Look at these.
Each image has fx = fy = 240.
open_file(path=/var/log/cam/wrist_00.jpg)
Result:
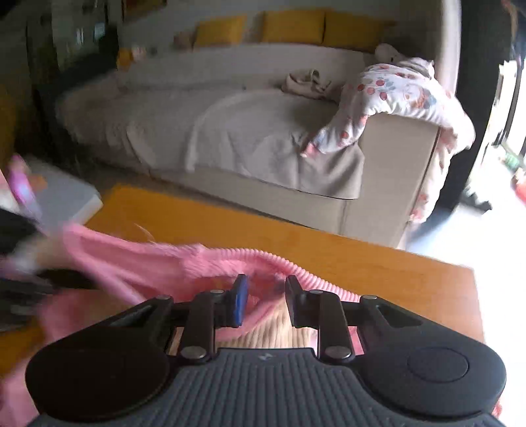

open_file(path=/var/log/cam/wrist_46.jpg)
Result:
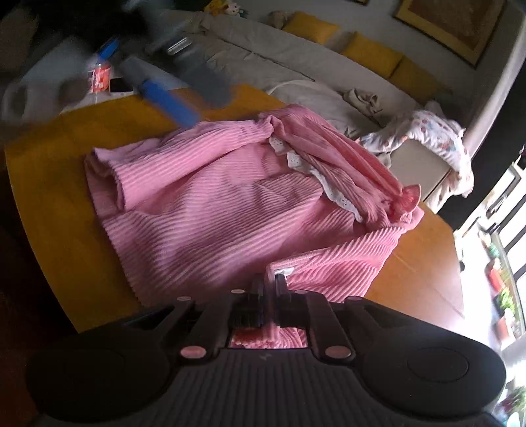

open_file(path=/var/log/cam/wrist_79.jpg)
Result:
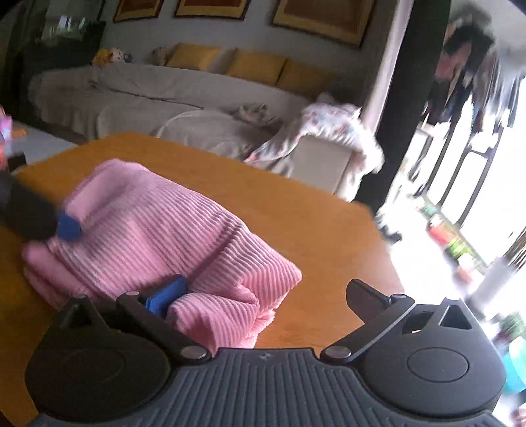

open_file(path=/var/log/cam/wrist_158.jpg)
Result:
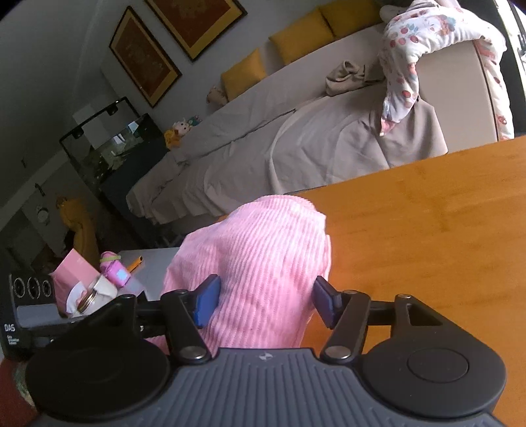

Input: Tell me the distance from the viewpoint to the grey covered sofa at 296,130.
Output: 0.939 meters
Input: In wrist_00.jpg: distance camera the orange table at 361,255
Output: 0.268 meters
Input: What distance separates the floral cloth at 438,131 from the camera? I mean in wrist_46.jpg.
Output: 0.696 meters
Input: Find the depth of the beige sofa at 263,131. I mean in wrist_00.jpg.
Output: 0.800 meters
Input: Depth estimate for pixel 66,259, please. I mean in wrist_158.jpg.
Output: 0.820 meters
